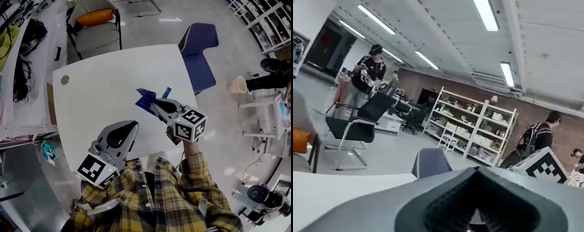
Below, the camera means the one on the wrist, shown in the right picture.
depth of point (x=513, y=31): 1.82 metres
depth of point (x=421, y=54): 4.56 metres
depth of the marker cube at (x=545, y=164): 0.16 metres
